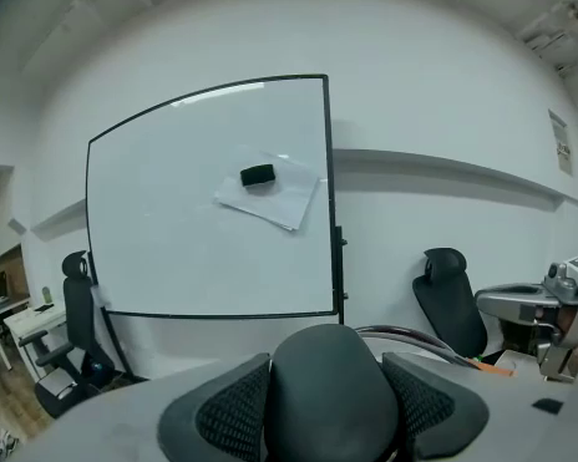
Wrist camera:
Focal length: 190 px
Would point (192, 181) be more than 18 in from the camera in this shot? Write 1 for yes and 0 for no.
1
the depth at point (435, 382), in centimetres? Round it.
4 cm
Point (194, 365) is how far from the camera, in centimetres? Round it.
103 cm
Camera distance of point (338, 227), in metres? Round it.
0.62 m
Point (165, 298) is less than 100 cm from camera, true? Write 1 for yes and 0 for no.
1
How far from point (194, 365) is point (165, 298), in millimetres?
704 mm
